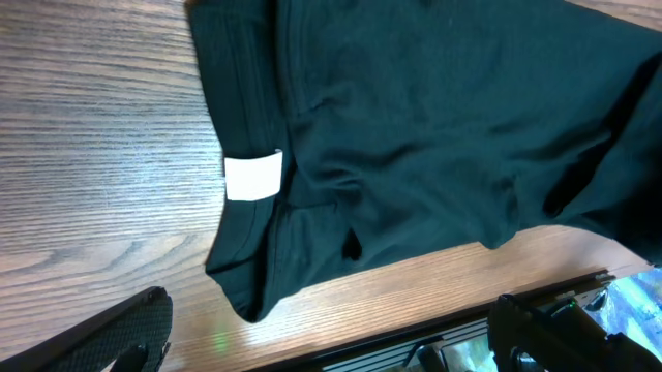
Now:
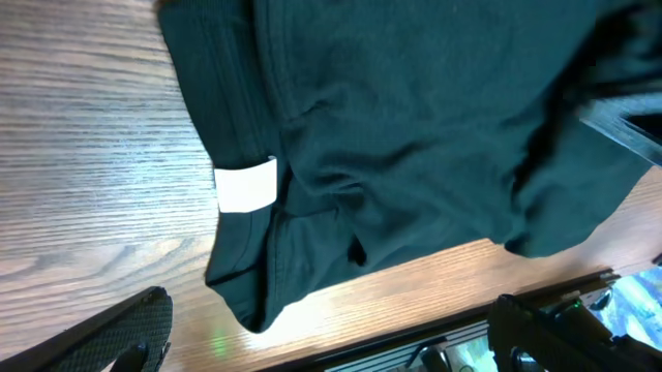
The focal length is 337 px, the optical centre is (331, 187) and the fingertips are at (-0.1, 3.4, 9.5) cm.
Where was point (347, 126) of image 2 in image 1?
[349, 124]
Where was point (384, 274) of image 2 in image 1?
[379, 272]
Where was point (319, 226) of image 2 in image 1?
[318, 219]
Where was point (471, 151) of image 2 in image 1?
[461, 155]
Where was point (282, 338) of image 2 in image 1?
[281, 334]
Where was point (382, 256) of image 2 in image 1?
[376, 252]
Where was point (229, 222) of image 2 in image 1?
[233, 211]
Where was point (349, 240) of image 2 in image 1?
[345, 235]
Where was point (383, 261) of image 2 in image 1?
[377, 258]
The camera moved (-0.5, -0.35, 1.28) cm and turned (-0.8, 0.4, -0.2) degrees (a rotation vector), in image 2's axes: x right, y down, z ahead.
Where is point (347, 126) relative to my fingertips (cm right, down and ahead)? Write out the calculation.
In image 1: (349, 124)
Lens distortion: small
Without the rotation = (349, 124) rotated by (0.8, -0.4, 0.2) degrees = (347, 119)
Shift in y = 119 - 126 = -7 px, too small to triangulate
Depth ~ 17.9 cm
Right of the camera = (x - centre x) * depth / focal length = (347 - 331) * 17.9 / 337 = 0.8 cm
Down from the camera = (y - centre y) * depth / focal length = (126 - 187) * 17.9 / 337 = -3.2 cm
Offset = (right, down, depth) - fingertips = (0.8, -3.2, 17.9) - (-0.1, 3.4, 9.5) = (0.9, -6.6, 8.4) cm
Between the fingers? no
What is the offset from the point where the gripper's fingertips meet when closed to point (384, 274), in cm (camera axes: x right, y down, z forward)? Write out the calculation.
In image 1: (379, 272)
Lens distortion: small
Without the rotation = (379, 272) rotated by (0.8, -0.4, 0.2) degrees = (376, 267)
Shift in x = 376 - 384 = -8 px, too small to triangulate
Depth ~ 31.1 cm
Right of the camera = (x - centre x) * depth / focal length = (384 - 331) * 31.1 / 337 = 4.9 cm
Down from the camera = (y - centre y) * depth / focal length = (274 - 187) * 31.1 / 337 = 8.0 cm
Offset = (right, down, depth) - fingertips = (4.9, 8.0, 31.1) - (-0.1, 3.4, 9.5) = (5.0, 4.6, 21.6) cm
Between the fingers? no
